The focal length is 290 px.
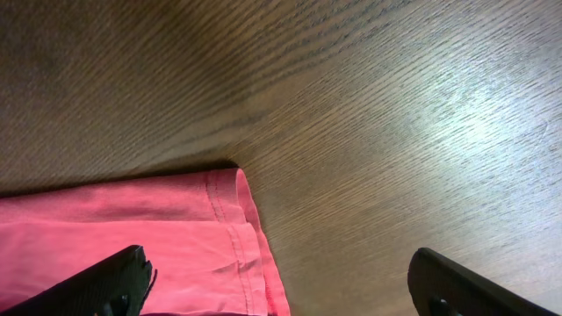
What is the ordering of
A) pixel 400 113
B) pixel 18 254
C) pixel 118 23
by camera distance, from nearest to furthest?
pixel 118 23 < pixel 400 113 < pixel 18 254

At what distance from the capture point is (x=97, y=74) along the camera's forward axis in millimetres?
147

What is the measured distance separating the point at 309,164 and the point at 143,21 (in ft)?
0.382

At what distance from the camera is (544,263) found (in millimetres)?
231

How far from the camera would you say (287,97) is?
0.154 meters

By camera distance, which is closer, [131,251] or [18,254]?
[131,251]

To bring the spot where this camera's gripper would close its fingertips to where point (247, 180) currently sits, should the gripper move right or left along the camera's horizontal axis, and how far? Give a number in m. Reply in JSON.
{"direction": "left", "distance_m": 0.020}

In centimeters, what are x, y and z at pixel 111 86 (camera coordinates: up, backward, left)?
(3.8, -15.1, 8.9)

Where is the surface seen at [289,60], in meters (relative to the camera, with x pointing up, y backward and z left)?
(0.048, -0.143, -0.005)

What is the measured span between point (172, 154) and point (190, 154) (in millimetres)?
12

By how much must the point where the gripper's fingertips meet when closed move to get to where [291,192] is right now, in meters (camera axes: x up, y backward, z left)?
(0.011, -0.095, -0.009)

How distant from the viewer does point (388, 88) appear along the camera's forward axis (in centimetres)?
15.0

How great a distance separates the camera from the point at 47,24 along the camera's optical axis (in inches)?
5.28

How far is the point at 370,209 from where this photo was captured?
0.198 m

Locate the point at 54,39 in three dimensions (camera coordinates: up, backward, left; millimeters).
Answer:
(58, -138, 109)

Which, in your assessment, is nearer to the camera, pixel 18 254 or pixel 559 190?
pixel 559 190

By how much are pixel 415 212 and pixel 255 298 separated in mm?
155

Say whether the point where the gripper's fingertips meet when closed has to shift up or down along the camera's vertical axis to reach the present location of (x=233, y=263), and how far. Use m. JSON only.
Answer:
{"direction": "down", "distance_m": 0.050}

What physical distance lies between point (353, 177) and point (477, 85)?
0.084 m

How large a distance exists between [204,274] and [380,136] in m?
0.175

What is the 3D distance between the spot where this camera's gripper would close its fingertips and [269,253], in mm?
131

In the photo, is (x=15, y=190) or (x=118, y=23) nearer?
(x=118, y=23)

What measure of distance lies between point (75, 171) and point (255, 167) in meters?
0.116

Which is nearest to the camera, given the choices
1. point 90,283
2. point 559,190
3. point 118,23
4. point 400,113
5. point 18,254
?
point 90,283

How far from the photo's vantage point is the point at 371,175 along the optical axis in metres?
0.182

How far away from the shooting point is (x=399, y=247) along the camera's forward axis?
220 millimetres

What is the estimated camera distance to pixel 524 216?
0.201 meters
